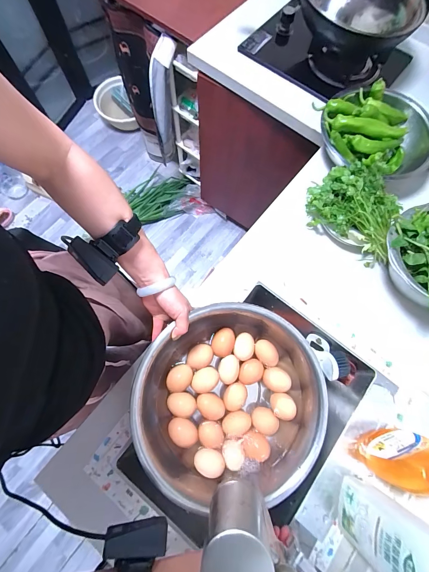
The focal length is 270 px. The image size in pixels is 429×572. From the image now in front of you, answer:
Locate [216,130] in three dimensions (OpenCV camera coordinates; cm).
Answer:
(0.9, -57.4, 97.7)

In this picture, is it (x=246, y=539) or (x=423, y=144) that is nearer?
(x=246, y=539)

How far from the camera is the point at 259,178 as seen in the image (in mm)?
1079

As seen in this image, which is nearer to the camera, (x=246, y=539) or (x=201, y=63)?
(x=246, y=539)

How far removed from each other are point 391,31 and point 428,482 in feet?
3.102

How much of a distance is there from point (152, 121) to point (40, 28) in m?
0.623

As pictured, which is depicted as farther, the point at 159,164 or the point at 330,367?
the point at 159,164

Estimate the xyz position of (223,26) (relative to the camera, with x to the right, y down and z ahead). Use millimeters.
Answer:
(27, -807, 826)

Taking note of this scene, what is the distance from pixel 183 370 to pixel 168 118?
42.33 inches

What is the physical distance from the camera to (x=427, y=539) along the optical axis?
0.330 m

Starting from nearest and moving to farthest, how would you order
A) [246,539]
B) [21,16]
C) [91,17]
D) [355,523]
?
[246,539], [355,523], [21,16], [91,17]

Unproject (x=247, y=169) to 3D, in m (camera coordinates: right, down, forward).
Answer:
(0.137, -0.477, 1.089)

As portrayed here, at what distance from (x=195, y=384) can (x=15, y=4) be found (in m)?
1.703

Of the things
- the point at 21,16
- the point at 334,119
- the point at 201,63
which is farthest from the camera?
the point at 21,16

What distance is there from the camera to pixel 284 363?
1.788 ft

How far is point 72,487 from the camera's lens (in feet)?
1.560

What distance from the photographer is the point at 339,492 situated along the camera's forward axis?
0.484m

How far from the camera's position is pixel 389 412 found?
20.62 inches

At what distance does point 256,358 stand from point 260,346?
0.026 m

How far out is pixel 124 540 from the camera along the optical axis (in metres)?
0.303

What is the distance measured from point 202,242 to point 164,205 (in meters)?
0.283

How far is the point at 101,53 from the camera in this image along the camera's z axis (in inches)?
57.10

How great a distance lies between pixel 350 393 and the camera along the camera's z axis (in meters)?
0.676
